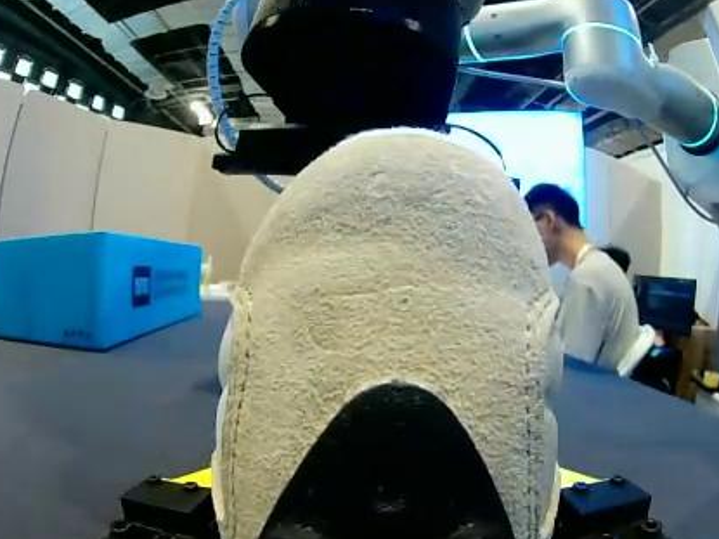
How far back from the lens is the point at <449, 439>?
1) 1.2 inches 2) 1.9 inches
2
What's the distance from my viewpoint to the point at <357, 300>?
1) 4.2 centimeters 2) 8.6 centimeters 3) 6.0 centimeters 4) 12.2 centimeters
3
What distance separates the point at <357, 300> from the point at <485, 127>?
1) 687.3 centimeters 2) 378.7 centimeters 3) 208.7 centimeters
3
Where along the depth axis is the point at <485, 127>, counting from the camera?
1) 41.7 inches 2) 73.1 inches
2
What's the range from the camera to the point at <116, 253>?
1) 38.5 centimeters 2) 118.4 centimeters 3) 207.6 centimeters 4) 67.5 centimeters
1
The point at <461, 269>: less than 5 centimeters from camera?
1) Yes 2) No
2
